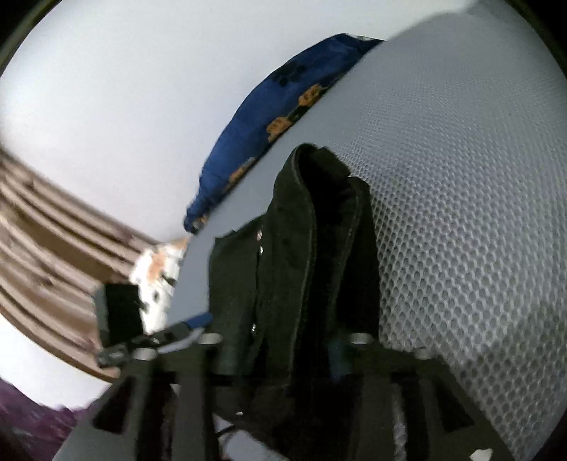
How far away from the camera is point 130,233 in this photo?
1.125 meters

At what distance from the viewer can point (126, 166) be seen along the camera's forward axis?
0.680 meters

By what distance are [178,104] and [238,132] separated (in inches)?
9.66

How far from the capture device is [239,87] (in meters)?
0.432

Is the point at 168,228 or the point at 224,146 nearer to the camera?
the point at 224,146

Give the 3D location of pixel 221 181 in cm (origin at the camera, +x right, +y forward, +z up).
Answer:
(-16.3, 56.2, 15.9)

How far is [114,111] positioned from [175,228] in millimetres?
657

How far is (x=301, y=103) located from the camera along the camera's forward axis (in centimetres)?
36.7

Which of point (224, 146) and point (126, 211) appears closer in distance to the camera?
point (224, 146)

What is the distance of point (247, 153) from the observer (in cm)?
47.9

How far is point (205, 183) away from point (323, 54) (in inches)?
17.56

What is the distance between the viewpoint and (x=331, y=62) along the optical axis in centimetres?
29.8

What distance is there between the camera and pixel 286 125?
16.09 inches

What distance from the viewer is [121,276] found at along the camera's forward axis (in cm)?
104.7

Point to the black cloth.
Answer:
[301, 265]

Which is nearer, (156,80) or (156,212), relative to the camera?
(156,80)

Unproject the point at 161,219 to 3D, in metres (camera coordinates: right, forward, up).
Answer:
(-0.597, 0.963, 0.102)

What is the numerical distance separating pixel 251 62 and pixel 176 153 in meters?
0.400
